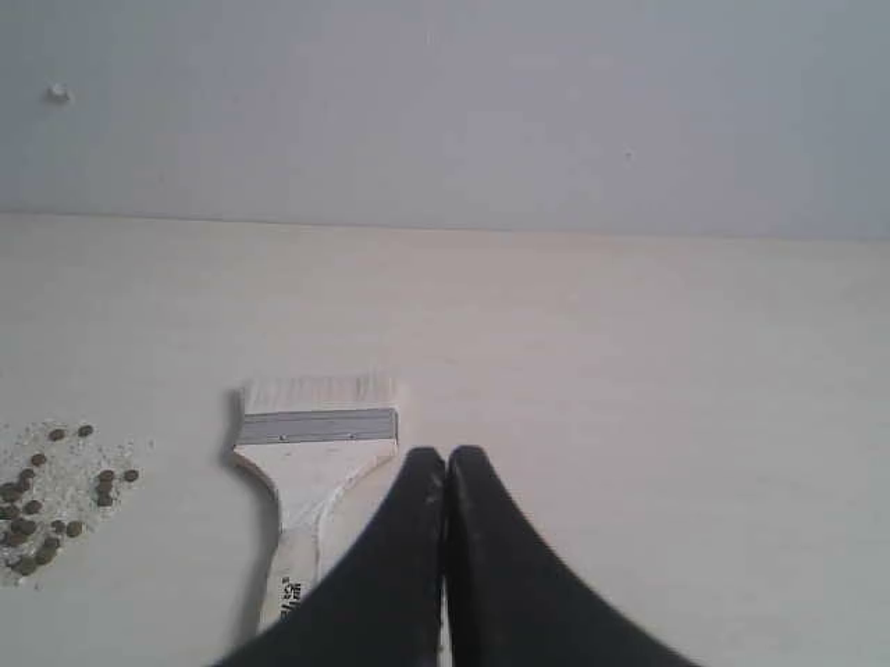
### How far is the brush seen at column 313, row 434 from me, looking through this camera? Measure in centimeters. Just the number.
42.1

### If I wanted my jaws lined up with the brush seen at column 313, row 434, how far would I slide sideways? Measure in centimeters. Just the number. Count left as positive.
7.8

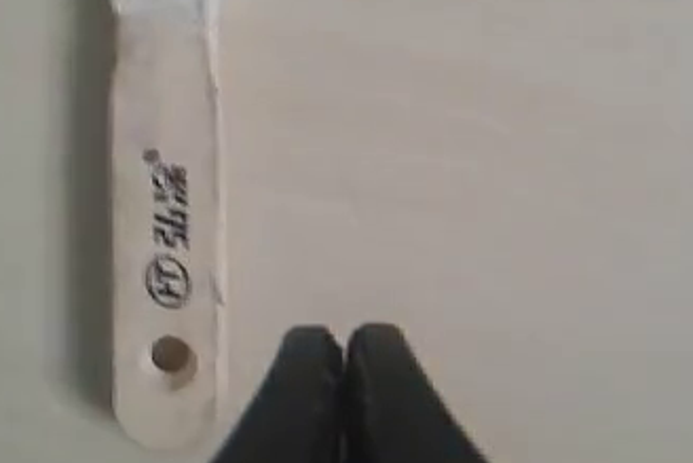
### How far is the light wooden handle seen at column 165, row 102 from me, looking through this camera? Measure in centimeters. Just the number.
21.9

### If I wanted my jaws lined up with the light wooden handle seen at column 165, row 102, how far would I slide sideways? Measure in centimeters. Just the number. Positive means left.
3.7

